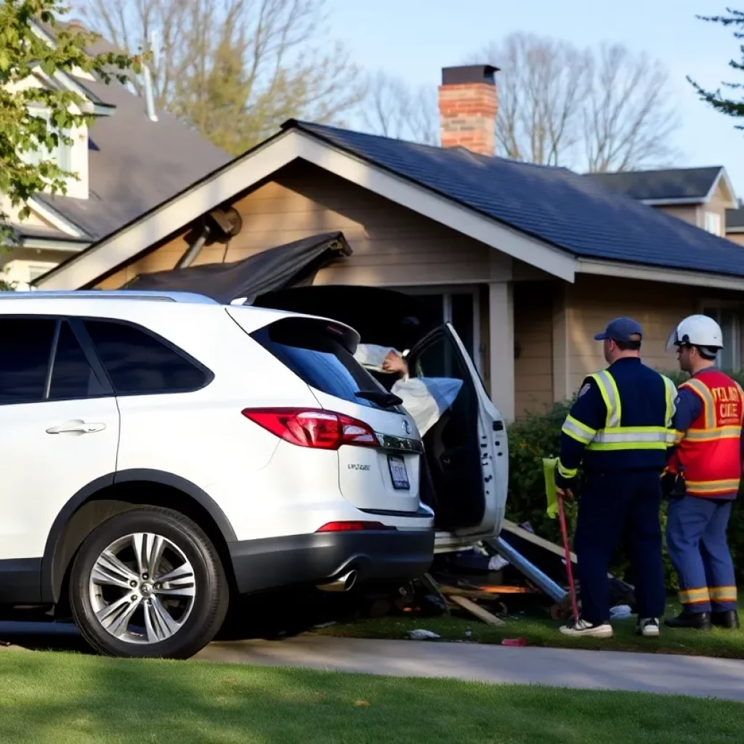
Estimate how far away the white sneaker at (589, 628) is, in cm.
886.7
